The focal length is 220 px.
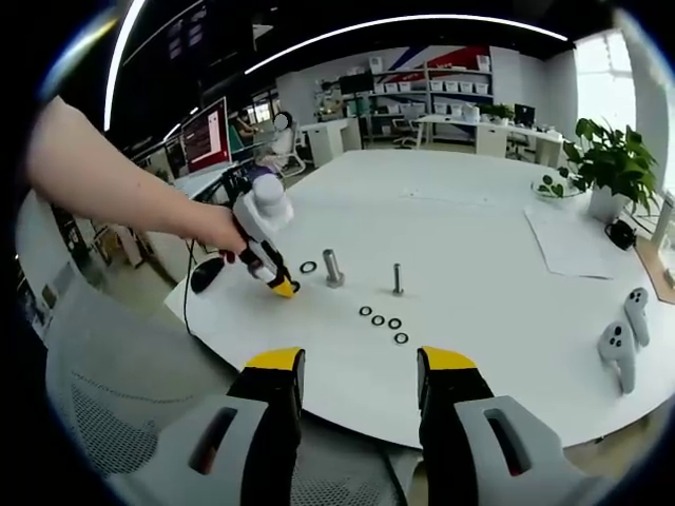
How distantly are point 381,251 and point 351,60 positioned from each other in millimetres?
5857

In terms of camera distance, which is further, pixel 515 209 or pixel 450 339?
pixel 515 209

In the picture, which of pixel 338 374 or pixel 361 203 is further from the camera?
pixel 361 203

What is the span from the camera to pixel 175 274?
1596 millimetres

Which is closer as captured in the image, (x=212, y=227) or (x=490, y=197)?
(x=212, y=227)

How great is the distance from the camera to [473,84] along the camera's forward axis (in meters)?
3.223

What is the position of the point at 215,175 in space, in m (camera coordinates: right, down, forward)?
(-0.436, -0.246, 0.588)

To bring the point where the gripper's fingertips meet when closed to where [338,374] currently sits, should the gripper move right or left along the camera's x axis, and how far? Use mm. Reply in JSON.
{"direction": "left", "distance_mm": 29}

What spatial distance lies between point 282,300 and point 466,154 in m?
1.059

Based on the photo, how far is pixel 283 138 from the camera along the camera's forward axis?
2.117 meters

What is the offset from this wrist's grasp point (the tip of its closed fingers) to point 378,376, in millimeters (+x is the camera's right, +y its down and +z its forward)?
(21, 99, 116)

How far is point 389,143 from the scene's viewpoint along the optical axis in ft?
14.174

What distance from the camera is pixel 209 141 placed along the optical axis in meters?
0.609

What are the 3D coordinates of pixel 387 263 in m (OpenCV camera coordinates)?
(0.066, 0.020, 0.408)

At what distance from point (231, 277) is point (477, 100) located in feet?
17.537

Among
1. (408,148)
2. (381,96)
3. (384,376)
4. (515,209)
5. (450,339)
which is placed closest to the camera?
(384,376)

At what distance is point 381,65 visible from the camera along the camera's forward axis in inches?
155.19

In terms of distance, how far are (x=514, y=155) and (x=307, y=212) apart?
4.227 meters

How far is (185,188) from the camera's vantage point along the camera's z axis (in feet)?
2.042

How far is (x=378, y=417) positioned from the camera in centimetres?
20.1

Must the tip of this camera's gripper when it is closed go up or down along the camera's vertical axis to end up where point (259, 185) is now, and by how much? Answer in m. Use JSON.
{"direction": "up", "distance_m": 0.140}

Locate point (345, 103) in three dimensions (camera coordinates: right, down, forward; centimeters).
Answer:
(-13.4, -303.6, 383.2)

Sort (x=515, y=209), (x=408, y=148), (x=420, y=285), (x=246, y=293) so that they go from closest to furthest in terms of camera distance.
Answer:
(x=420, y=285) → (x=246, y=293) → (x=515, y=209) → (x=408, y=148)

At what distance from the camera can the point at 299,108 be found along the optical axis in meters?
4.925

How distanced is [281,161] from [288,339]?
227.0cm

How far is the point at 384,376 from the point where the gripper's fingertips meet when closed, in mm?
154

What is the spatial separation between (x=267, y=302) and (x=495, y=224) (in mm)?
522
